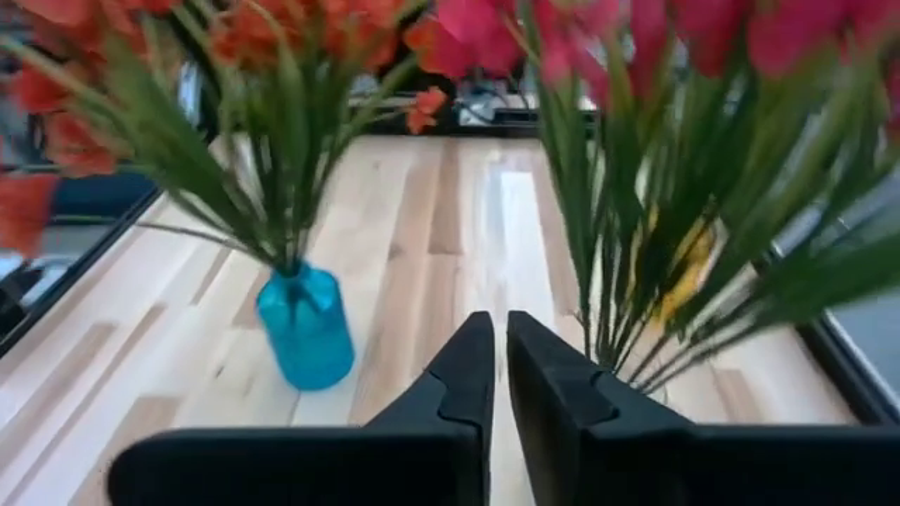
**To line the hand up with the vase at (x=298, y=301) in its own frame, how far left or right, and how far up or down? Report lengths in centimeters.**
It's 12.7 cm left and 9.1 cm down.

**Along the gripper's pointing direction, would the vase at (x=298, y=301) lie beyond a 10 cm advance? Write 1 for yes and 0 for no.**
1

